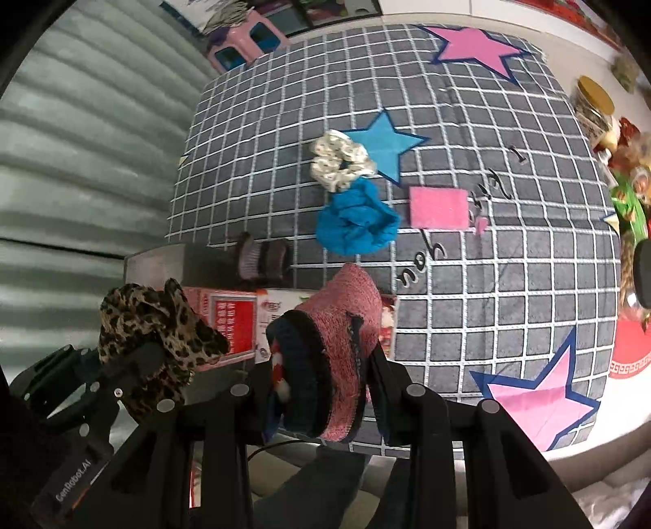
Q: Looking at the picture, what's the actual width of the blue scrunchie located at column 356, row 223? Answer in inches.
A: 3.3 inches
Q: Identify whichever of the white spotted scrunchie located at column 342, row 160 and the pink sponge block lies farther from the camera.
A: The white spotted scrunchie
Q: If I'm looking through this camera, how far away is the blue scrunchie located at column 356, row 223? Answer in inches.
A: 10.5 inches
